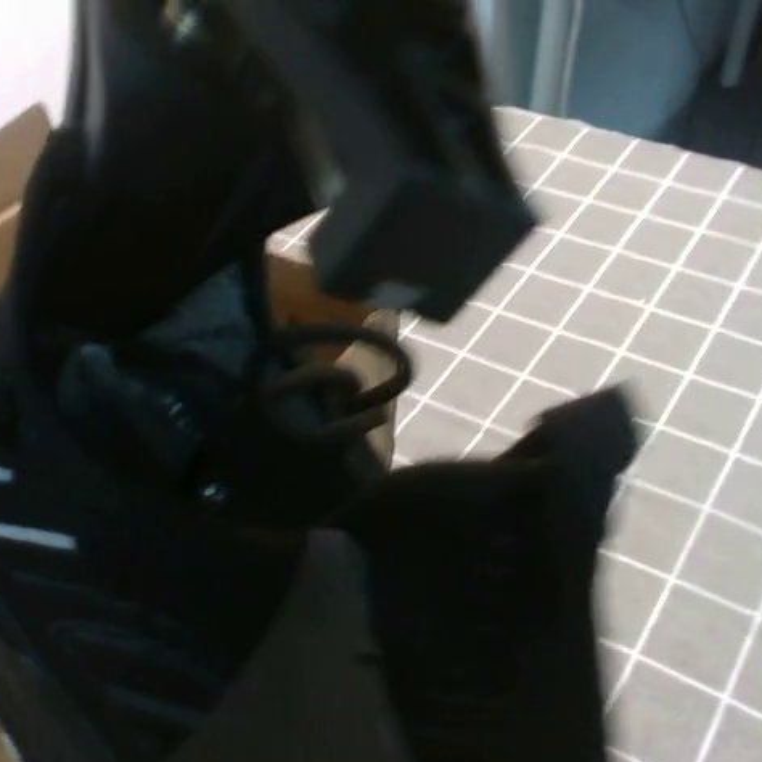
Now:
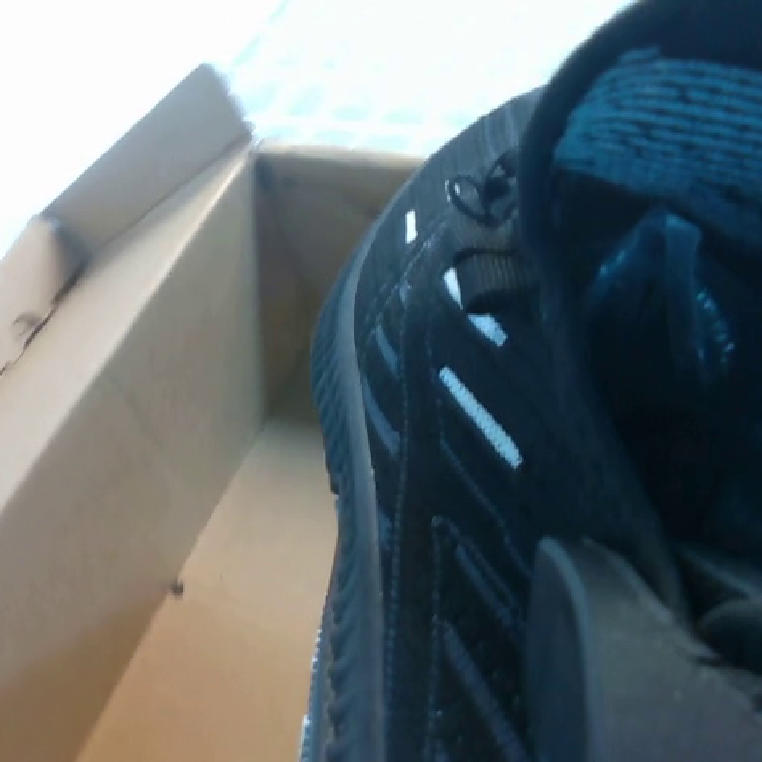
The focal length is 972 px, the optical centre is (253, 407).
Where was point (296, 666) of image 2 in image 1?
out of view
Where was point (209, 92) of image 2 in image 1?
[47, 128]
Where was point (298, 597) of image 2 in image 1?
out of view
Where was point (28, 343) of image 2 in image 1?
out of view
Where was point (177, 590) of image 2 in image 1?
out of view
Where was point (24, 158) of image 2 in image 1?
out of view
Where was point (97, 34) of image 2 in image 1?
out of view
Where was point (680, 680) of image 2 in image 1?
on the gripper
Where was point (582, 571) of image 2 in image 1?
on the gripper
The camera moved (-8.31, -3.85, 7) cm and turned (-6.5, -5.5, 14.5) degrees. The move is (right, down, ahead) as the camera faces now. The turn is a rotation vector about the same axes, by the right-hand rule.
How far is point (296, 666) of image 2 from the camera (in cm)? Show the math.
Same point in image 1: out of view, so can't triangulate
Depth by eye: about 41.4 cm
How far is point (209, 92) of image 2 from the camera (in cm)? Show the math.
Same point in image 1: (47, 128)
Lens distortion: small
With the camera's turn undone = (47, 128) rotated by (6.5, 5.5, -14.5) degrees = (58, 63)
Shift in x = 58 - 209 = -151 px
Pixels from centre = 58 - 253 = -195 px
Depth = (focal length * move right - pixels from centre * move ahead) / shift = (972 * (-8.31) - (-195) * 7) / (-151) = (-8077.32 - (-1365)) / (-151) = -6712.32 / (-151) = 44.5 cm
